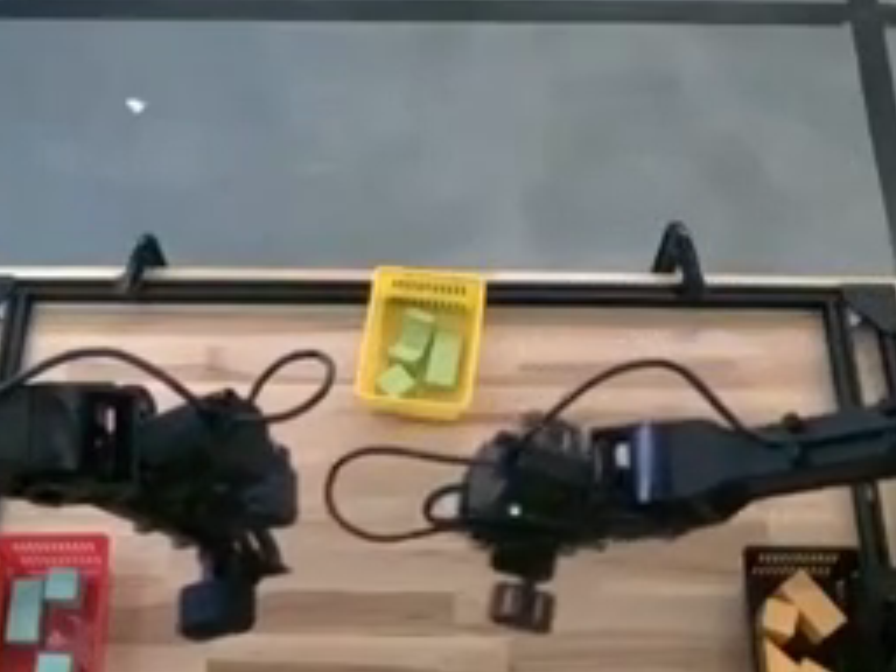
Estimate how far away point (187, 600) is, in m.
0.84
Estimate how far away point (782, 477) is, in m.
0.73
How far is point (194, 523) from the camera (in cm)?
82.1
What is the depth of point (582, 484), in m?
0.80
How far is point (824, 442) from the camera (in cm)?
71.4
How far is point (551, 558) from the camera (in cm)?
93.1
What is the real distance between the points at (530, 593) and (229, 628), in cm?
24.3
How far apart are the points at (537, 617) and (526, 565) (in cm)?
4.5
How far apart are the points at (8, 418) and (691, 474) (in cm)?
44.9
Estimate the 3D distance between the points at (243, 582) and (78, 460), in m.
0.17
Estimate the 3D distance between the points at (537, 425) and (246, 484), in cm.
25.7
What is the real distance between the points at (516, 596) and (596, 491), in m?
0.14
